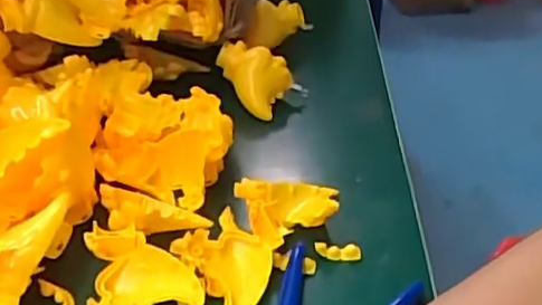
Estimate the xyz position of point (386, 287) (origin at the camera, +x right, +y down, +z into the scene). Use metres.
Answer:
(0.071, 0.083, 0.413)

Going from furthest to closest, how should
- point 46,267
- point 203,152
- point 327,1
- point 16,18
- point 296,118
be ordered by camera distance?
point 327,1 > point 296,118 > point 16,18 > point 203,152 > point 46,267

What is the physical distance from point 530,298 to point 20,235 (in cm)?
27.4

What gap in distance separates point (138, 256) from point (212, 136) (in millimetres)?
91

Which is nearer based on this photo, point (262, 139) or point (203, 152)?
point (203, 152)

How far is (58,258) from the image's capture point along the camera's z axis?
420 millimetres

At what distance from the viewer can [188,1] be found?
0.583 meters

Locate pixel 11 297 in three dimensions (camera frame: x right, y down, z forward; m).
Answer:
(-0.133, 0.075, 0.370)

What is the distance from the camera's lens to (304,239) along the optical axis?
16.97 inches

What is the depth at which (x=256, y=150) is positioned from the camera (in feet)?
1.847

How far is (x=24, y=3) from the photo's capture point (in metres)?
0.530

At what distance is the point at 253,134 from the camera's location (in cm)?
56.8

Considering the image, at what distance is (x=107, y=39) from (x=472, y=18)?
2.320 m

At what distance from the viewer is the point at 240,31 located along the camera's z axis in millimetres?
601

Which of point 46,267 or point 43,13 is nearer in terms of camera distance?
point 46,267

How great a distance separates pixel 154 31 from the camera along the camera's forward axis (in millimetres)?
541

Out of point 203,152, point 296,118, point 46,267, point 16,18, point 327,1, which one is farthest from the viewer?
point 327,1

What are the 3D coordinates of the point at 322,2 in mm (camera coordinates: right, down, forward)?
(82, -241, 1066)

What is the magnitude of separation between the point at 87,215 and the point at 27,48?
0.571ft

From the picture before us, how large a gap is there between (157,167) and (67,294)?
11.3cm

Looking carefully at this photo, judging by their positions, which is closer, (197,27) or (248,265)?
(248,265)

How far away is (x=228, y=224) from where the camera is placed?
1.477ft

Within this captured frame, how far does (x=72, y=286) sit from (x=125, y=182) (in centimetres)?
8.5
